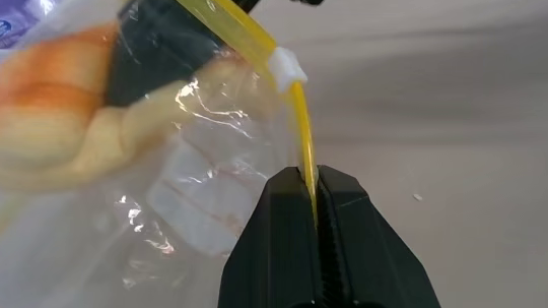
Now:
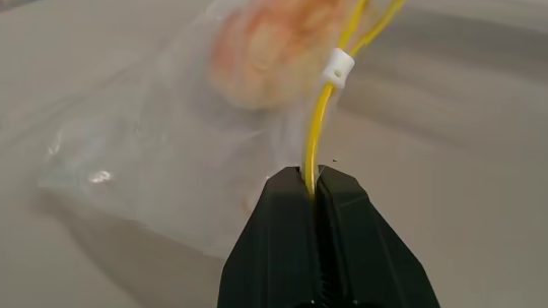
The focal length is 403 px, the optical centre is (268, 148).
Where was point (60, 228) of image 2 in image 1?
out of view
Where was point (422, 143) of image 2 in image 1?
[419, 129]
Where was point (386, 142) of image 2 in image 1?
[381, 142]
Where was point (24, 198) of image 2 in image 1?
out of view
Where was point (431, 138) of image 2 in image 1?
[426, 120]
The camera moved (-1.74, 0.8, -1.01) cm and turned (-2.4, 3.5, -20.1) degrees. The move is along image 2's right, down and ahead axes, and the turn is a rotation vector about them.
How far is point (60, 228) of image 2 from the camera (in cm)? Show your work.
Same point in image 1: out of view, so can't triangulate
Depth: about 15.4 cm
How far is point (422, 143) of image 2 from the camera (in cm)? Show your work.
Same point in image 1: (419, 129)
Lens distortion: small
With the camera's turn undone = (419, 129) rotated by (2.4, -3.5, 20.1) degrees = (392, 161)
Disparity in x = 392 - 422 = -30 px
Pixels from centre = 392 - 268 = 124 px
Depth = (focal length * move right - pixels from centre * move ahead) / disparity = (403 * (-1.74) - 124 * (-1.01)) / (-30) = (-701.22 - (-125.24)) / (-30) = -575.98 / (-30) = 19.2 cm
